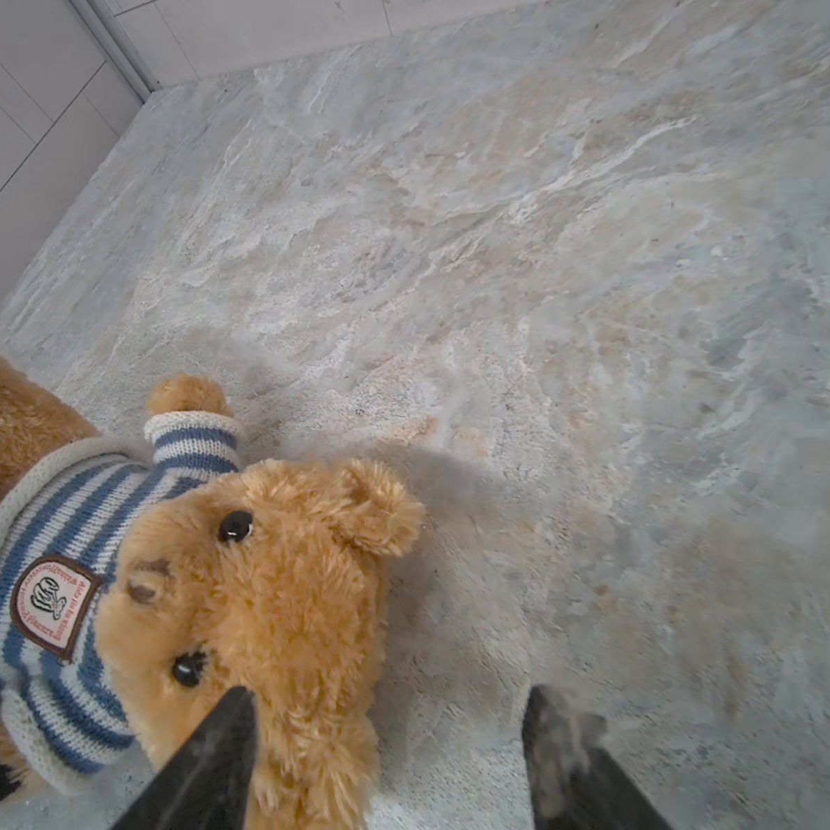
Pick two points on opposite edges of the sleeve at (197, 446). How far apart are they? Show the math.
Physical span: about 4.2 cm
Opposite edges: (153, 446), (237, 446)
Span in the image = 237 - 153 = 84 px
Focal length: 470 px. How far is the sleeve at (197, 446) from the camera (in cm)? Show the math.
Depth = focal length * physical span / span in the image = 470 * 4.2 / 84 = 23.5 cm
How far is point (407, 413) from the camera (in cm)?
27.4
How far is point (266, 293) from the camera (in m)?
0.369
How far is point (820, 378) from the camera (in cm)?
20.4
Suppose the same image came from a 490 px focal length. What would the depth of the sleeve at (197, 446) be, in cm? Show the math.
Depth = focal length * physical span / span in the image = 490 * 4.2 / 84 = 24.5 cm
